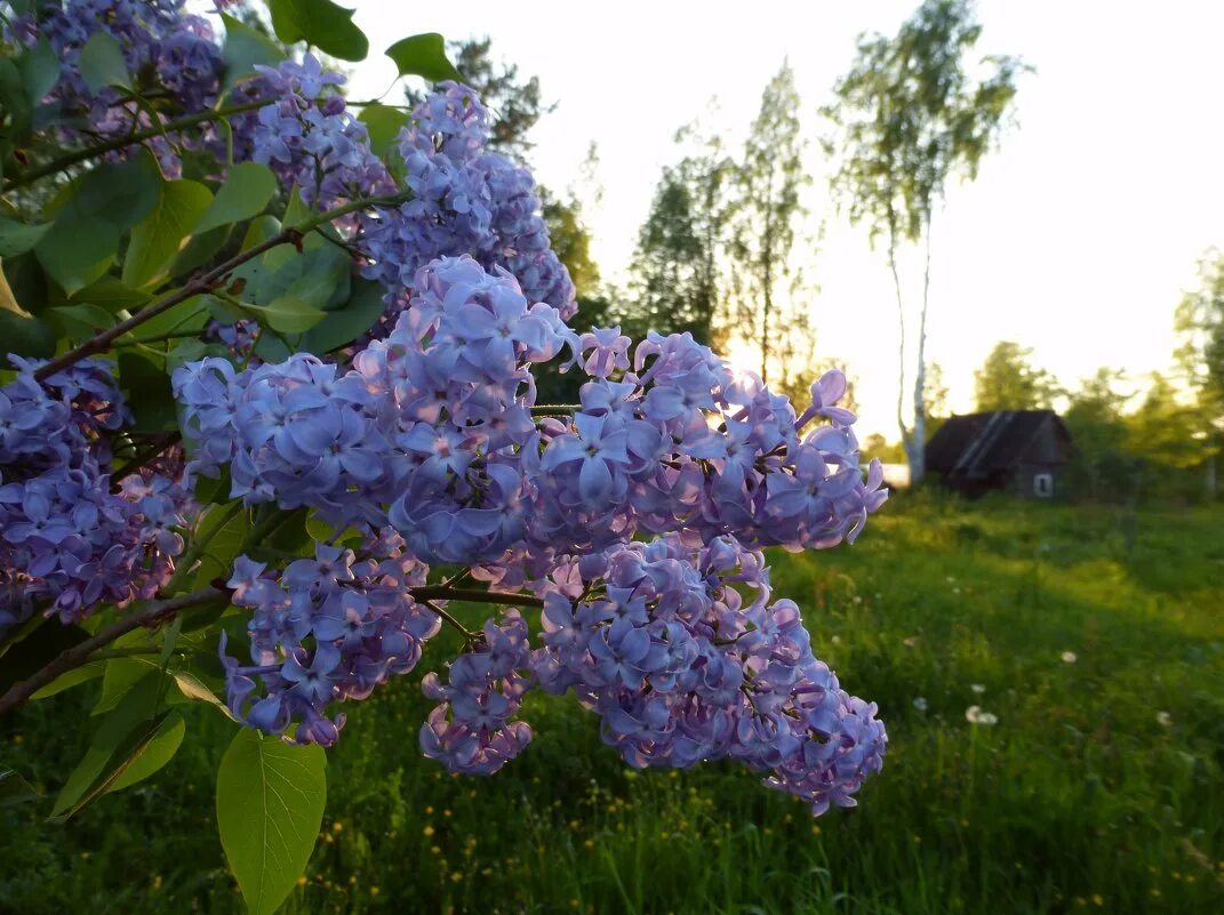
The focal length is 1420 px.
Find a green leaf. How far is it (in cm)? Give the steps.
Location: (122, 745)
Edge pixels: (58, 818), (165, 677)
Size in the image = sqrt((165 - 58)**2 + (818 - 677)**2) = 177 px
Physical size ~ 5.5 cm
Depth = focal length * physical size / size in the image = 1420 * 5.5 / 177 = 44.1 cm
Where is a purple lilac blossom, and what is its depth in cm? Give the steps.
Location: (517, 464)
Edge pixels: (184, 404), (879, 468)
Size in the image = sqrt((879 - 184)**2 + (468 - 404)**2) = 698 px
Physical size ~ 18.1 cm
Depth = focal length * physical size / size in the image = 1420 * 18.1 / 698 = 36.8 cm
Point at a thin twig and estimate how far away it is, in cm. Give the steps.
Location: (207, 282)
Edge pixels: (34, 375), (406, 191)
Size in the image = sqrt((406 - 34)**2 + (375 - 191)**2) = 415 px
Physical size ~ 13.4 cm
Depth = focal length * physical size / size in the image = 1420 * 13.4 / 415 = 45.9 cm
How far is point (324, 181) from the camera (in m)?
0.505
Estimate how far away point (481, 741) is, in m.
0.491
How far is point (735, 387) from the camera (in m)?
0.383
